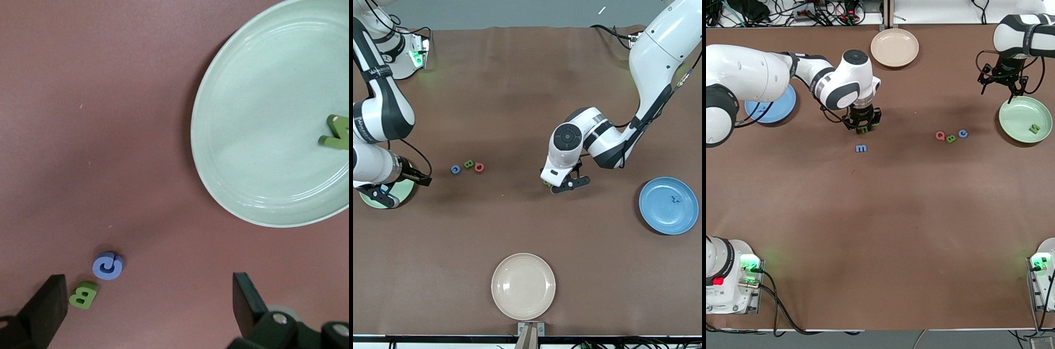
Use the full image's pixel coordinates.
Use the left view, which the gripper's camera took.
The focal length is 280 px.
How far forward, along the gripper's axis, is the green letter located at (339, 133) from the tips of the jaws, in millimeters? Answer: In the pointing direction, the distance still to close between the jaws and the green letter located at (339, 133) is 106 millimeters.
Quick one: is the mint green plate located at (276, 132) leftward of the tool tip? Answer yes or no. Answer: No
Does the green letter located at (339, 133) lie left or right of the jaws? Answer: For alignment with the green letter located at (339, 133), the direction of travel is right.
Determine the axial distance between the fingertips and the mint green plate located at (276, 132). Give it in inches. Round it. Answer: Looking down the gripper's axis, the fingertips are behind the mint green plate located at (276, 132) by 4 inches.
